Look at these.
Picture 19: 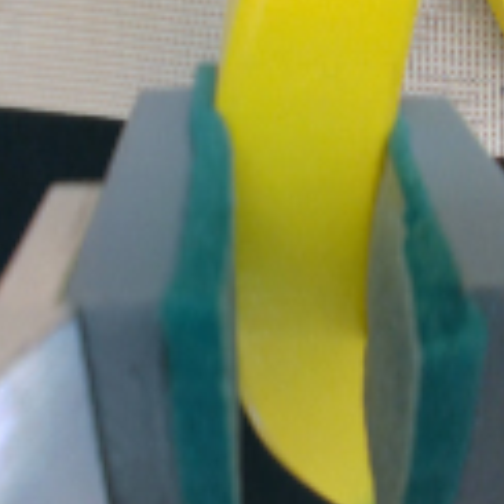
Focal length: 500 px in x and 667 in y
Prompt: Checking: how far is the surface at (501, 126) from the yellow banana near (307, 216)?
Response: 12.0 centimeters.

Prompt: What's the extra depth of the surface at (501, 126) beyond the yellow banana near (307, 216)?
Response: 9.2 centimeters.

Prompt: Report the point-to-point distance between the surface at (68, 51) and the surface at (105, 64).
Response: 1.1 centimeters.

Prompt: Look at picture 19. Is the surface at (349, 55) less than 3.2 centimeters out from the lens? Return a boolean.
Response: False

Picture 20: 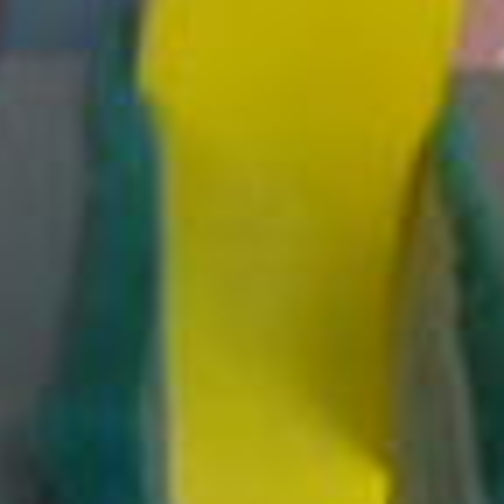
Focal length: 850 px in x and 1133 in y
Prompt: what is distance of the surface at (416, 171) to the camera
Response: 7.7 centimeters.

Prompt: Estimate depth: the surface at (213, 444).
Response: 8.3 centimeters.

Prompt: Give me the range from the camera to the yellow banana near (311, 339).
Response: 8.1 centimeters.

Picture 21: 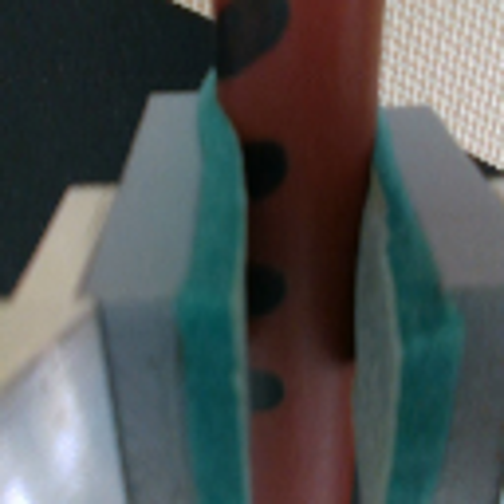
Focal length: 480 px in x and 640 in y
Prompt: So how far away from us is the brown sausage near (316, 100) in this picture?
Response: 7.1 centimeters.

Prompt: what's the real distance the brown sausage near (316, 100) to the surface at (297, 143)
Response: 0.6 centimeters.

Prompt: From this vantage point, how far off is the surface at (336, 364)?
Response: 8.7 centimeters.

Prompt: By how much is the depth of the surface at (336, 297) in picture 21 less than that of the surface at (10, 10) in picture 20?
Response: 14.9 centimeters.

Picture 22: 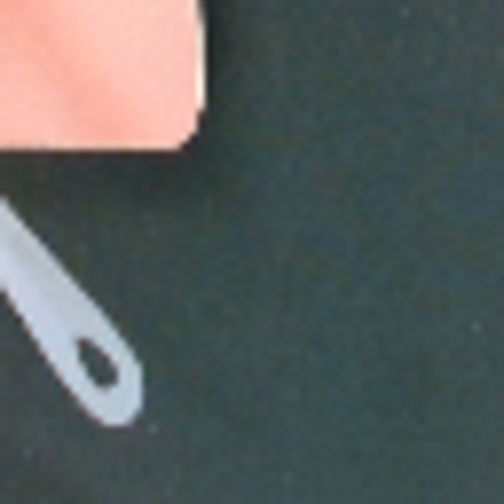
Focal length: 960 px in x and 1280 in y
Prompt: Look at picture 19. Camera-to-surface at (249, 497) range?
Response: 21.7 centimeters.

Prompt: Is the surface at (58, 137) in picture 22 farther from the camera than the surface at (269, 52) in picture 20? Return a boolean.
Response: True

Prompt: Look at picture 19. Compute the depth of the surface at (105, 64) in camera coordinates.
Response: 15.9 centimeters.

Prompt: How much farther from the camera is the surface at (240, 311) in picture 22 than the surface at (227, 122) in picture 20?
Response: 24.1 centimeters.

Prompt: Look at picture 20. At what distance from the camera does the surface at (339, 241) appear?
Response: 7.8 centimeters.

